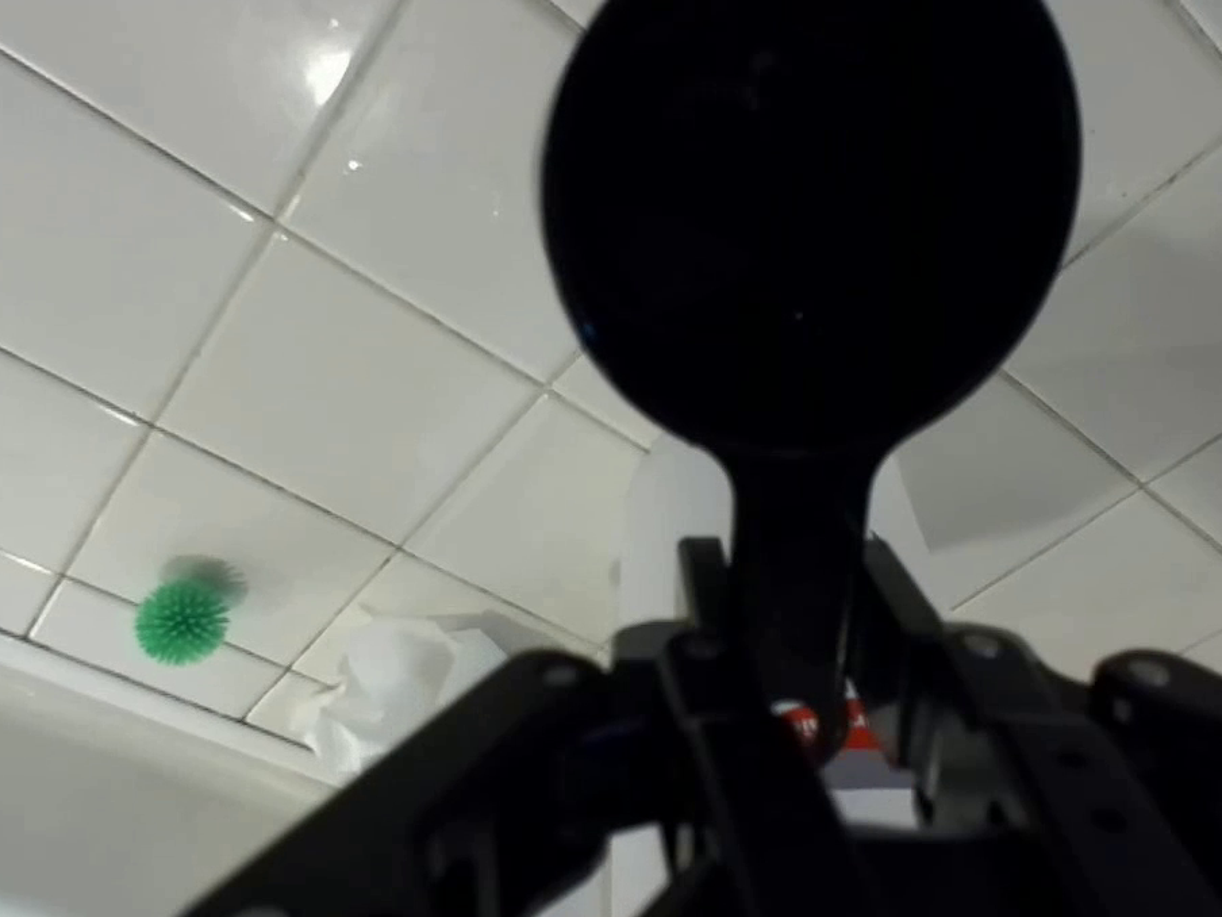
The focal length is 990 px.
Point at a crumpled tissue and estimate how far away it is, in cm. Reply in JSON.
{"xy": [398, 676], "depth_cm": 45.7}
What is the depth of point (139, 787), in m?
0.732
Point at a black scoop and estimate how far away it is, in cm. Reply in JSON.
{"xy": [813, 230], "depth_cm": 15.4}
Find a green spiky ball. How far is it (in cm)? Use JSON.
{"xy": [184, 624], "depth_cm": 43.2}
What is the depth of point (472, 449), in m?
0.399
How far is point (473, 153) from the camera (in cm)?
31.6
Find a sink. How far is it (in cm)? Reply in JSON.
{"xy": [15, 758], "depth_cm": 67.0}
